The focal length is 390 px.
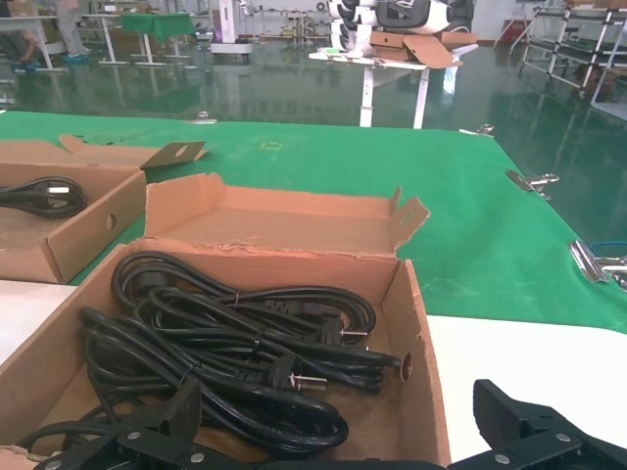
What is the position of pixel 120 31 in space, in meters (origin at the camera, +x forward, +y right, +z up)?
(4.566, -2.351, 2.470)

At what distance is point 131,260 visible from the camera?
12.67 inches

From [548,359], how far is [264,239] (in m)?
0.28

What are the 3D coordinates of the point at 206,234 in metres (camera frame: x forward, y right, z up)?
(0.391, -0.111, 0.002)

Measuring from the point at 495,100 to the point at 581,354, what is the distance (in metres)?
3.99

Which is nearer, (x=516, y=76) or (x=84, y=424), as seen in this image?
(x=84, y=424)

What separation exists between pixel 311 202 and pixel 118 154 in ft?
1.26

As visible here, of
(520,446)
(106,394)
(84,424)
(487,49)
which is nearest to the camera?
(520,446)

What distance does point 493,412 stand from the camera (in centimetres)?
12.8

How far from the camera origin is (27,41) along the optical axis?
4.16 meters

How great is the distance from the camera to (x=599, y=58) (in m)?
3.65

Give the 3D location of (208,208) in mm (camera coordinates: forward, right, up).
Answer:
(481, -134, 36)

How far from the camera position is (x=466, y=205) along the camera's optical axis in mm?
519

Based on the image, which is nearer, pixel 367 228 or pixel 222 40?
pixel 367 228

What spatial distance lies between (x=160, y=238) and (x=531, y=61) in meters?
5.68

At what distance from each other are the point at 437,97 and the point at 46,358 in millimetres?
4048

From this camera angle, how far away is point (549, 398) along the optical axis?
269 mm

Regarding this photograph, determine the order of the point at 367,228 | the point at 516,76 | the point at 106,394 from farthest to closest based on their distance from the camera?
the point at 516,76
the point at 367,228
the point at 106,394

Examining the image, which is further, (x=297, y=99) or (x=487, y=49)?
(x=487, y=49)

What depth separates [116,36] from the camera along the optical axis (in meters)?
4.59

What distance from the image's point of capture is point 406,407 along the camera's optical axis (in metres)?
0.24

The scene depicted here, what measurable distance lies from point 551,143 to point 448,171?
107.37 inches

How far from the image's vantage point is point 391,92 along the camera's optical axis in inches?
147.38
